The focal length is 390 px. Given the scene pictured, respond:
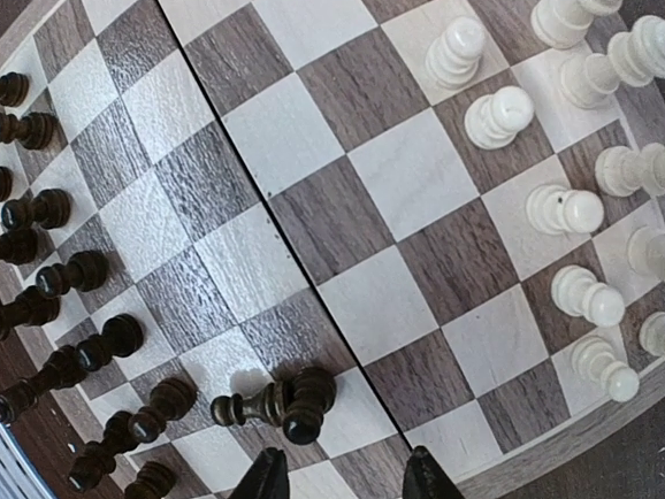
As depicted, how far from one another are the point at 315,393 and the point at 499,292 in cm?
6.6

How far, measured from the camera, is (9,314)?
0.110 m

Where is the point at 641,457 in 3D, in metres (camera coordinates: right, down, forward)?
(0.167, 0.112, 0.144)

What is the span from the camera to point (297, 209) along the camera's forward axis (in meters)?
0.118

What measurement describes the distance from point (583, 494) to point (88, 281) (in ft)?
0.838

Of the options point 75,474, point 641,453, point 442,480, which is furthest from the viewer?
point 641,453

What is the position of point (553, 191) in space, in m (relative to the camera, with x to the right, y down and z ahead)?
(0.064, -0.017, 0.100)

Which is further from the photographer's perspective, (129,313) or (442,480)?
(129,313)

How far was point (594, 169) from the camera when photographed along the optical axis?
0.348ft

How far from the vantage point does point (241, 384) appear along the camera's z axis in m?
0.130

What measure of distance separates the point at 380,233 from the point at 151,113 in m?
0.087

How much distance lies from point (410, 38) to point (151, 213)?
0.102 meters

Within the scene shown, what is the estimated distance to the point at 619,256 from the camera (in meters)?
0.109

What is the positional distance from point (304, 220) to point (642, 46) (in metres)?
0.104

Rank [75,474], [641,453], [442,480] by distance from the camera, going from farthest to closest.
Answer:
[641,453] > [75,474] > [442,480]

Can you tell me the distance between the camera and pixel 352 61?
109mm

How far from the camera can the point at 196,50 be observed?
4.45 inches

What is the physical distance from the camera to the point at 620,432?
143mm

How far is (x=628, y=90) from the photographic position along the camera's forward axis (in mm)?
100

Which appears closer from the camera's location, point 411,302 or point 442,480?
point 442,480

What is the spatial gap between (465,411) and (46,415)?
234mm

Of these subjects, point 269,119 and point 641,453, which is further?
point 641,453

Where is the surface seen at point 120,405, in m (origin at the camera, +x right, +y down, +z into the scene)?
(-0.090, 0.066, 0.140)
